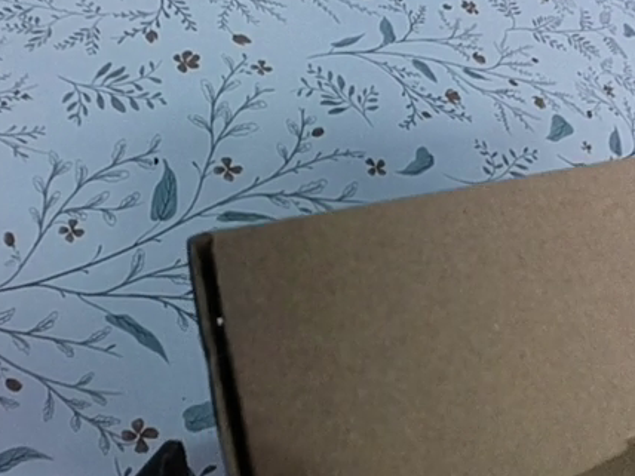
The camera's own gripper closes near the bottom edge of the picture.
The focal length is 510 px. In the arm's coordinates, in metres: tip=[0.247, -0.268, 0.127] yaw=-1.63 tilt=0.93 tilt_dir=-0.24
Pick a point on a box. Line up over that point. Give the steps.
Box: at (517, 359)
Going straight down, the gripper lands at: (308, 469)
Gap right in the picture: about 0.022 m
Gap up in the picture: about 0.015 m
Picture right, in the arm's axes = (cos(yaw), sin(yaw)) = (cos(-1.63), sin(-1.63)) = (-0.059, -0.998)
Picture up, in the arm's axes = (-sin(yaw), cos(yaw)) = (0.998, -0.059)
Move = gap right * picture right + gap up * picture up = 0.022 * (-0.059, -0.998) + 0.015 * (0.998, -0.059) = (0.014, -0.023) m
Goal = tip + move = (0.247, -0.268) + (0.014, -0.023) = (0.261, -0.291) m
Length of the move = sqrt(0.014^2 + (-0.023)^2) = 0.027 m
Lined up already (within 0.02 m)? 0.027 >= 0.02, so no
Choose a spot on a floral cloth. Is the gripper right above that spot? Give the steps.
Floral cloth: at (106, 60)
Going straight down, the gripper lands at: (308, 469)
Gap right in the picture: about -0.097 m
Gap up in the picture: about 0.213 m
Picture right, in the arm's axes = (cos(yaw), sin(yaw)) = (cos(-1.63), sin(-1.63)) = (-0.059, -0.998)
Picture up, in the arm's axes = (-sin(yaw), cos(yaw)) = (0.998, -0.059)
Move = gap right * picture right + gap up * picture up = -0.097 * (-0.059, -0.998) + 0.213 * (0.998, -0.059) = (0.218, 0.084) m
Goal = tip + move = (0.247, -0.268) + (0.218, 0.084) = (0.465, -0.184) m
Length of the move = sqrt(0.218^2 + 0.084^2) = 0.234 m
Lined up (within 0.02 m)? 0.234 >= 0.02, so no
